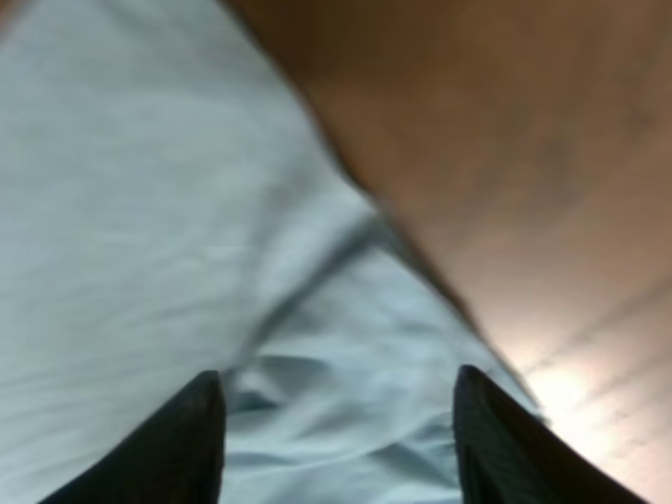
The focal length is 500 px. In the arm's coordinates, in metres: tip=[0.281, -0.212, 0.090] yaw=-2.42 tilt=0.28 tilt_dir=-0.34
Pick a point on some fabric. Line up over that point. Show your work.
Fabric: at (120, 236)
Going straight down, the gripper lands at: (372, 267)
Gap right in the image ≈ -0.108 m
Gap up in the image ≈ 0.008 m
Image right, in the arm's axes = (cos(yaw), sin(yaw)) = (cos(-2.42), sin(-2.42)) = (-0.751, -0.661)
Image up, in the arm's axes = (-sin(yaw), cos(yaw)) = (0.661, -0.751)
Move = gap right * image right + gap up * image up = -0.108 * (-0.751, -0.661) + 0.008 * (0.661, -0.751) = (0.086, 0.065) m
New position = tip + move = (0.281, -0.212) + (0.086, 0.065) = (0.367, -0.147) m
Distance to move = sqrt(0.086^2 + 0.065^2) = 0.108 m
Lined up to begin with (within 0.02 m)? 0.108 >= 0.02, so no
